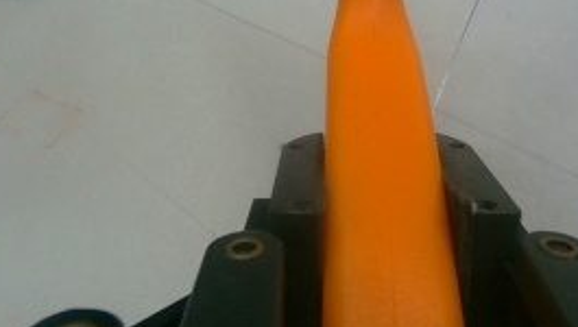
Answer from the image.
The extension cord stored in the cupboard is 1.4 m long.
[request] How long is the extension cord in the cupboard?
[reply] 1.4 m
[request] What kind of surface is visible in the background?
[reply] A pale grey surface with thin lines
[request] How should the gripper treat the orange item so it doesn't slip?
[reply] Keep a firm, even squeeze on both sides and move it smoothly.
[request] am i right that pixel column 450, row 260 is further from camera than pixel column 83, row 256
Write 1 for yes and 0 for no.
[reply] 0
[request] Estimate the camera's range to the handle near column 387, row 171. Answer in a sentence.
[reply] The depth of the handle near column 387, row 171 is 87 millimeters.
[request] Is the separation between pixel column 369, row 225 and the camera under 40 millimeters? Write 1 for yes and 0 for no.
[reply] 0
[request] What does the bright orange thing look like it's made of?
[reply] Smooth plastic, by the look of it
